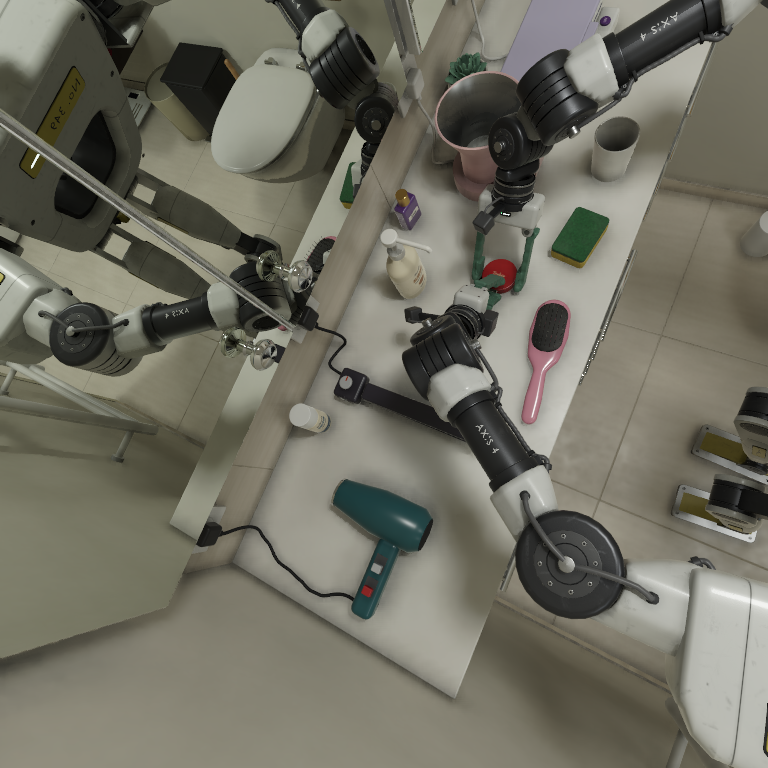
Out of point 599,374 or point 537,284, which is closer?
point 537,284

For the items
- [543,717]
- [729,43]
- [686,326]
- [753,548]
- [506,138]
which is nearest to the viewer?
[506,138]

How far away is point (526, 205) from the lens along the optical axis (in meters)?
0.75

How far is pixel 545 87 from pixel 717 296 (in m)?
1.37

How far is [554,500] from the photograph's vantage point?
51.8 centimetres

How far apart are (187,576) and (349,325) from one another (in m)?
0.55

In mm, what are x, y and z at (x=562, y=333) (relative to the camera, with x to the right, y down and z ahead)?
(315, -89, 837)

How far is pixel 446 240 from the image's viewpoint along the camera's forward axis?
0.96 metres

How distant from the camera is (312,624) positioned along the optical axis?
32.69 inches

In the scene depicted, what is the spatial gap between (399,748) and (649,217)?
1.82 metres

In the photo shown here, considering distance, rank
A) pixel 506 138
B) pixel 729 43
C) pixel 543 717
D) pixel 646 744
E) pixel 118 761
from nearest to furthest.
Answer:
pixel 118 761
pixel 506 138
pixel 543 717
pixel 646 744
pixel 729 43

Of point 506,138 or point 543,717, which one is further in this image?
point 543,717

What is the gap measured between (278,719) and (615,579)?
1.359 ft

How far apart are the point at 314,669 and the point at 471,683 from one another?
0.34m

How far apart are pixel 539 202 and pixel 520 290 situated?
0.17 m

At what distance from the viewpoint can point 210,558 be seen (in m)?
0.87

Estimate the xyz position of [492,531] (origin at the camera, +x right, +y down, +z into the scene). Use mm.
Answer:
(187, 254, 818)

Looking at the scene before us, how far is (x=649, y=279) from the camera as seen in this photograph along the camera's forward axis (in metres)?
1.68

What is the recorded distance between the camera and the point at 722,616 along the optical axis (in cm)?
40.6

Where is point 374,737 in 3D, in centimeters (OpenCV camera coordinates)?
(-1.2, 44.5, 59.8)

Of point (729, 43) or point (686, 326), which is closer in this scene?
point (729, 43)

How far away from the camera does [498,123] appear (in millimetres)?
683

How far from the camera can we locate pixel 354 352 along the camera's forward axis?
966 mm
